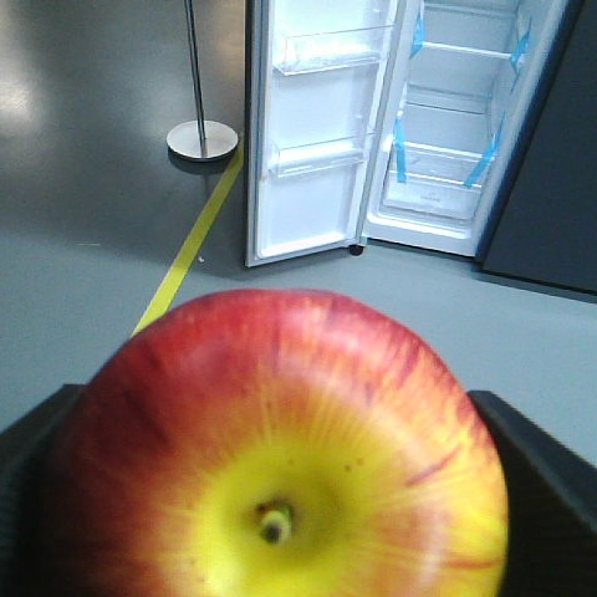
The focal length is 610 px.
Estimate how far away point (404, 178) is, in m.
1.849
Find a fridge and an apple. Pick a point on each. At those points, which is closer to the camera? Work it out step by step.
Fridge: pixel (388, 106), depth ≈ 161.8 cm
Apple: pixel (275, 442), depth ≈ 8.7 cm
Comparison: 8.7 < 161.8
Closer: apple
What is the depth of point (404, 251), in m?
1.975
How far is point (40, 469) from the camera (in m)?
0.093
